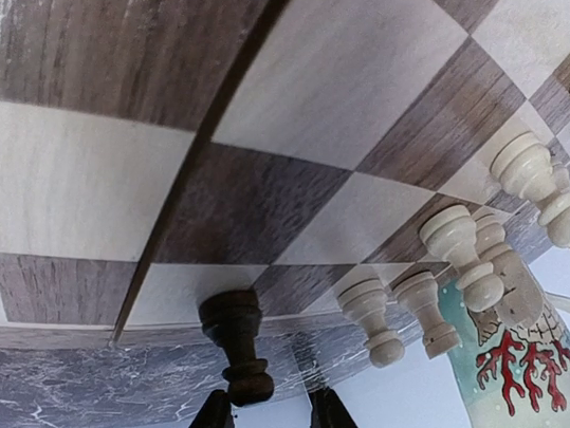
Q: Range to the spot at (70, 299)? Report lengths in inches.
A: ~2.6 in
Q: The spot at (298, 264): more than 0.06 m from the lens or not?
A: Yes
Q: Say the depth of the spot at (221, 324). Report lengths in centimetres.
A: ~8.4 cm
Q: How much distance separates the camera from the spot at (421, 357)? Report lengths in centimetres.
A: ~50.6 cm
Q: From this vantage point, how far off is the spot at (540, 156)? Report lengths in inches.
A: ~2.8 in
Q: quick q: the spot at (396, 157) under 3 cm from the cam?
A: No
